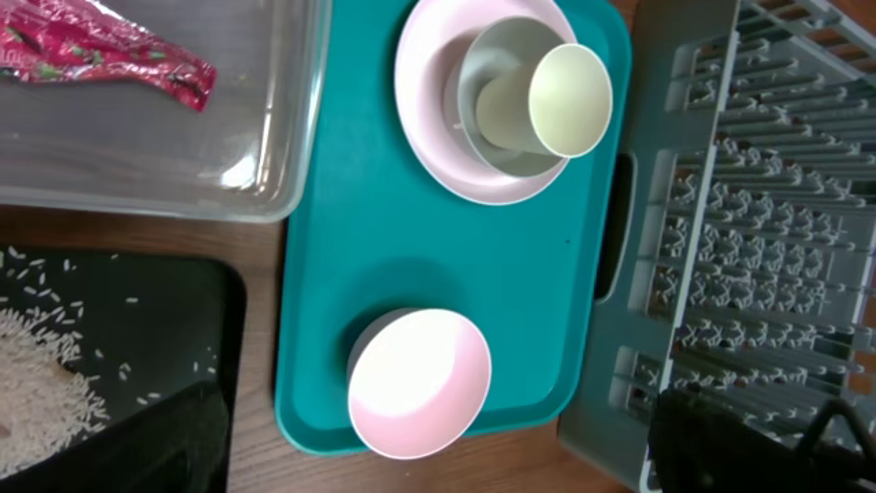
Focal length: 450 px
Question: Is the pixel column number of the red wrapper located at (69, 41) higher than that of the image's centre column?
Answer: no

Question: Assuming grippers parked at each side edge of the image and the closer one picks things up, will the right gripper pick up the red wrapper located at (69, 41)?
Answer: no

